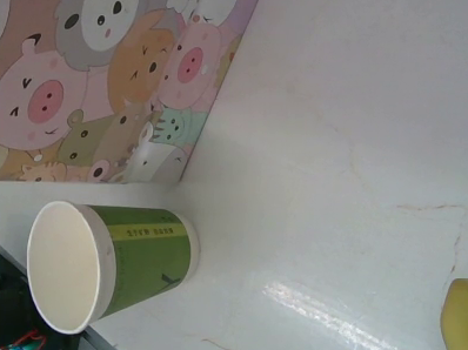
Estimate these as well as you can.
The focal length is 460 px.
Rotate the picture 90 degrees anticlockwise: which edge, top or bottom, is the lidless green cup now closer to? bottom
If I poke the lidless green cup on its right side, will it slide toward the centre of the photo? no
